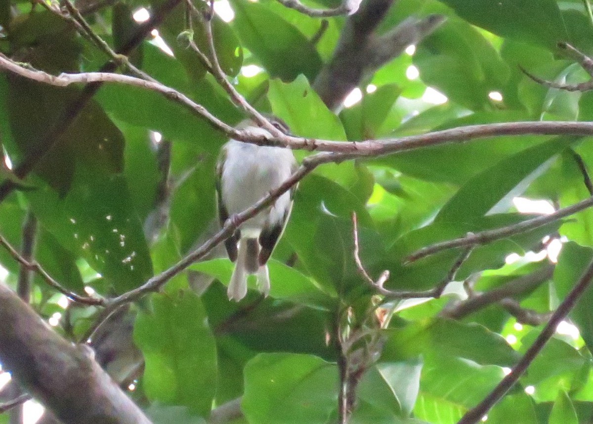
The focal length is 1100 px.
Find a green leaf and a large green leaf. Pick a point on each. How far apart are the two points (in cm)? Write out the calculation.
Green leaf: pixel (455, 151), depth: about 53.8 cm
Large green leaf: pixel (501, 182), depth: about 49.4 cm
Gap in the image plane: about 2.1 cm
Depth gap = 53.8 - 49.4 = 4.4 cm
Total distance = sqrt(gap in the image plane^2 + depth gap^2) = sqrt(2.1^2 + 4.4^2) = 4.9 cm
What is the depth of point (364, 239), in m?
0.49
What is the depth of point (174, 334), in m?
0.48
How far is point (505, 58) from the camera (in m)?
0.58
